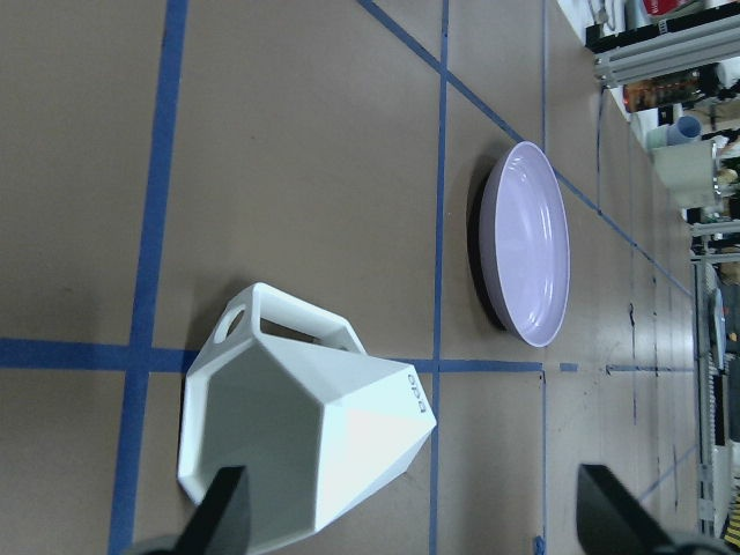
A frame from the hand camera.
Estimate the straight-line distance from the gripper tips to the cup at (306, 452).
4.7 cm
